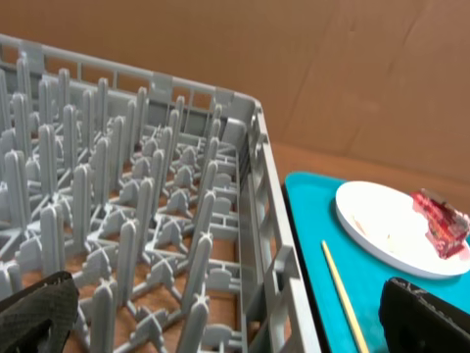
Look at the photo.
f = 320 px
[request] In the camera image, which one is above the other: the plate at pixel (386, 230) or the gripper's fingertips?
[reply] The plate at pixel (386, 230).
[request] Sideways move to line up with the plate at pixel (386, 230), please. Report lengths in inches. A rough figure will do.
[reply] 9 in right.
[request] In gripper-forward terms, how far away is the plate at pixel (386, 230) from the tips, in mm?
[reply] 292 mm.
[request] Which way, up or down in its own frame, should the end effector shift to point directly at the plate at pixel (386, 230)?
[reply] Down.
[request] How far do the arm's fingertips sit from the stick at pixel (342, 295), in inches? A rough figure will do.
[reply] 11 in.
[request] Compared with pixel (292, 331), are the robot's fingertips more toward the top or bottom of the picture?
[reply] Top.
